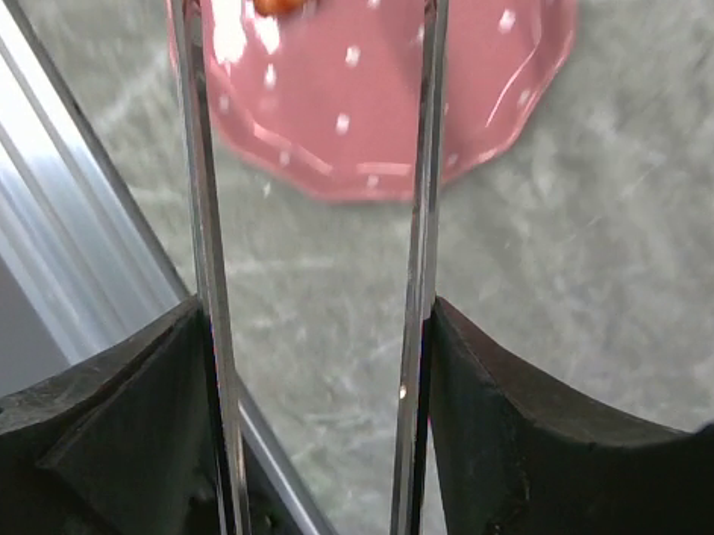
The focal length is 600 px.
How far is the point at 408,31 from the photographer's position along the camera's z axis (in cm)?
28.6

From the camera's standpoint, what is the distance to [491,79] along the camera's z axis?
0.29 meters

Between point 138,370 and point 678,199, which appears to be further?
point 678,199

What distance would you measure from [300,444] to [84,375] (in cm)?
30.2

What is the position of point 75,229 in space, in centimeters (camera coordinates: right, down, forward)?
(-16.8, -2.3, 34.7)

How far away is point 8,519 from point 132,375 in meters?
0.03

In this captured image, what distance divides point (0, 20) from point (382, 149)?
0.732 feet

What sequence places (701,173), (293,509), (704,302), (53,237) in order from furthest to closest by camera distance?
(293,509), (53,237), (704,302), (701,173)

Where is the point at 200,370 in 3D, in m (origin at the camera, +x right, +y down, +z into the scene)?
(-0.035, 0.023, 0.134)

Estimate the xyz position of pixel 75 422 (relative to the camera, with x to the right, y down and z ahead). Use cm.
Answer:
(-3.5, 1.9, 7.5)

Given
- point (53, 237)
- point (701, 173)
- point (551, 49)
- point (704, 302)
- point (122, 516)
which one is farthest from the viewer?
point (53, 237)

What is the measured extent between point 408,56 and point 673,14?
12.8cm

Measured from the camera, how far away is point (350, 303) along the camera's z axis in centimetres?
34.6

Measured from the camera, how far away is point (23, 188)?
0.34m

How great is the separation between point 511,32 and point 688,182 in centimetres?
12.0

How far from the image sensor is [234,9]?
29.1cm

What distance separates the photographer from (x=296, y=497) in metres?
0.39

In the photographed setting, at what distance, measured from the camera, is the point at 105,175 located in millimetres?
335

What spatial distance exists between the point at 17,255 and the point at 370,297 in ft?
0.71

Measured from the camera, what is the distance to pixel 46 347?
37.4 centimetres

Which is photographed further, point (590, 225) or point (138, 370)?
point (590, 225)

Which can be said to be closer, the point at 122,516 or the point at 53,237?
the point at 122,516

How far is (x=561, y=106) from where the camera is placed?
0.984 ft
